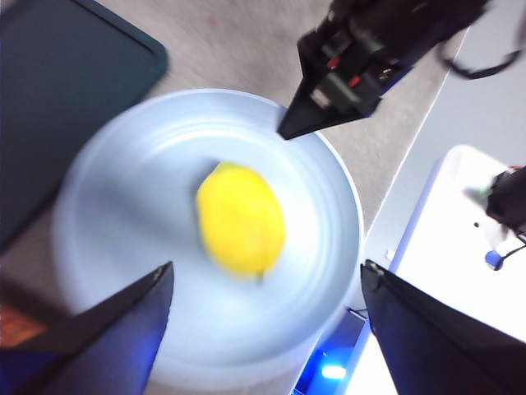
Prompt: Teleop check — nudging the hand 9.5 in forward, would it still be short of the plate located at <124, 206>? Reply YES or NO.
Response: NO

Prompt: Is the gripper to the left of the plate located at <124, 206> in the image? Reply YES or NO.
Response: NO

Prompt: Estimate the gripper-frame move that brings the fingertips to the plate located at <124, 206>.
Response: 4.4 in to the left; 1.4 in down; 6.1 in forward

